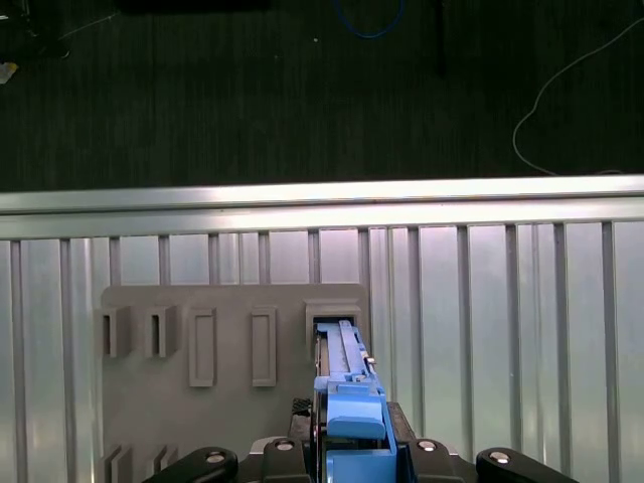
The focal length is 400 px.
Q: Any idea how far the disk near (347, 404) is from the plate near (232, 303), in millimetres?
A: 194 millimetres
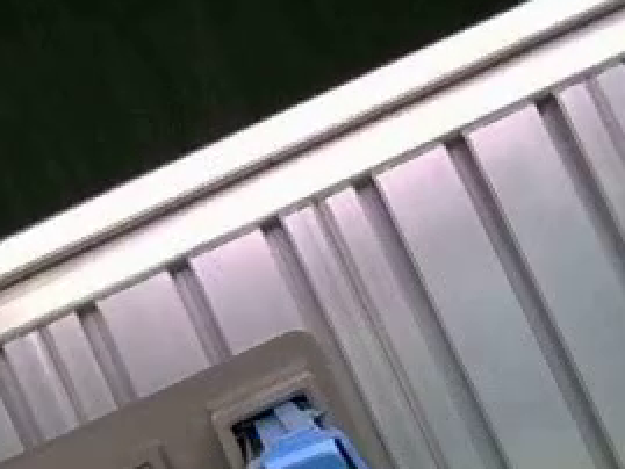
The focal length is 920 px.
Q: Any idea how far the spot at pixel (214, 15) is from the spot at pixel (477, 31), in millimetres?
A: 856 millimetres
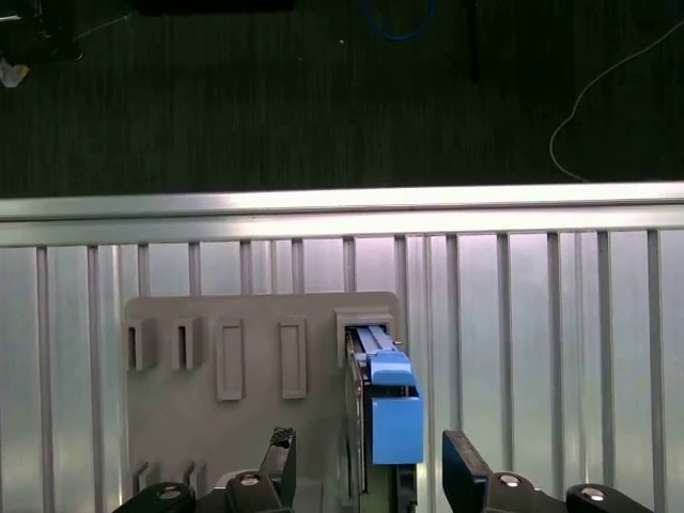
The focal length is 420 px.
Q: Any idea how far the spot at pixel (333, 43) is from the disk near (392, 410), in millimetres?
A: 1160 millimetres
